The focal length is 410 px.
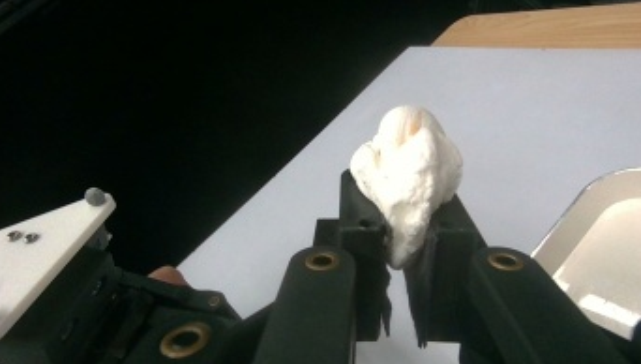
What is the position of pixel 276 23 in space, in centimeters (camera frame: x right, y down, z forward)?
(-10.7, -39.1, 100.8)

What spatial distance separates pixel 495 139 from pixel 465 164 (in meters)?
0.03

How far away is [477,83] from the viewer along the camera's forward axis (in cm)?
38.9

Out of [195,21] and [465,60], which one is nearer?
[465,60]

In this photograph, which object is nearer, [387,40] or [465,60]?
[465,60]

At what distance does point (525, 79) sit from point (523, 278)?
34.0 centimetres

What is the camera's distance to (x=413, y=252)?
0.286 ft

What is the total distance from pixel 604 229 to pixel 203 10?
0.93 metres

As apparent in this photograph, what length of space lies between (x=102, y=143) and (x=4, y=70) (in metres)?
0.21

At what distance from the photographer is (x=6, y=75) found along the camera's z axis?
83.2 cm

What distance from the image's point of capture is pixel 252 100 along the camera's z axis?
1029 mm

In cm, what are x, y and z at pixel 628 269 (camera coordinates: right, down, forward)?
(15.8, 4.5, 19.7)

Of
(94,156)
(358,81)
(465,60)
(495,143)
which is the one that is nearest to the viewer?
(495,143)

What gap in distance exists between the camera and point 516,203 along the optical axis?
0.27 m

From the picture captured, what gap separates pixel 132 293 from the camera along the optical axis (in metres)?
0.19

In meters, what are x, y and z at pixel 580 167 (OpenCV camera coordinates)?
(0.171, -0.009, 0.256)

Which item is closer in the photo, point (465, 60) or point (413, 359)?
point (413, 359)

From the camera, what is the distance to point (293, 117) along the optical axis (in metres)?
1.09

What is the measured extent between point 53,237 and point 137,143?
86.7 cm

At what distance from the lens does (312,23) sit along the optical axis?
3.439 feet

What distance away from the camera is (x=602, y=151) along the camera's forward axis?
254 millimetres

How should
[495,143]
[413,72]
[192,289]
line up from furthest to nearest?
[413,72] → [495,143] → [192,289]

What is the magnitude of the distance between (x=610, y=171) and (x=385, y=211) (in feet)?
0.75
